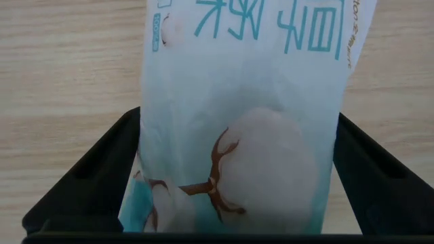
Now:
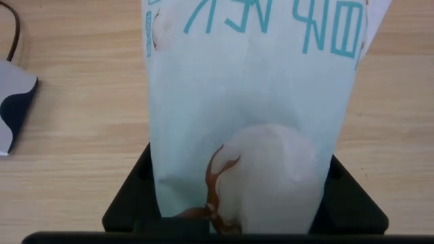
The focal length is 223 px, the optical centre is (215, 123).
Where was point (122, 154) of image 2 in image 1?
[50, 171]
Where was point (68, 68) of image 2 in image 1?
out of view
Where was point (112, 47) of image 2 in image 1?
out of view
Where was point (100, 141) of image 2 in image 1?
[9, 152]
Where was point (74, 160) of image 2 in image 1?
out of view
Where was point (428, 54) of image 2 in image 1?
out of view
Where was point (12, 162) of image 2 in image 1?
out of view
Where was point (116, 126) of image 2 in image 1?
[29, 125]
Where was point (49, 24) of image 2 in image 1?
out of view
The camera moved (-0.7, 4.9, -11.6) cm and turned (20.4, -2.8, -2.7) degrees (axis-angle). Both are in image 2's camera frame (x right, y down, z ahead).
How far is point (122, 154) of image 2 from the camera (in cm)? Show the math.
Same point in image 1: (50, 171)
Lens distortion: small
Without the rotation = (50, 171) rotated by (-20.4, 2.8, 2.7) degrees = (40, 252)
Disparity in y = 252 - 154 = 98 px
Pixels from centre = 252 - 123 = 129 px
Depth = (focal length * move down - pixels from centre * move ahead) / disparity = (223 * 4.9 - 129 * (-11.6)) / 98 = (1092.7 - (-1496.4)) / 98 = 2589.1 / 98 = 26.4 cm
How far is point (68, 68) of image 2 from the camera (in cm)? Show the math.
Same point in image 1: out of view, so can't triangulate
Estimated depth: about 31.2 cm
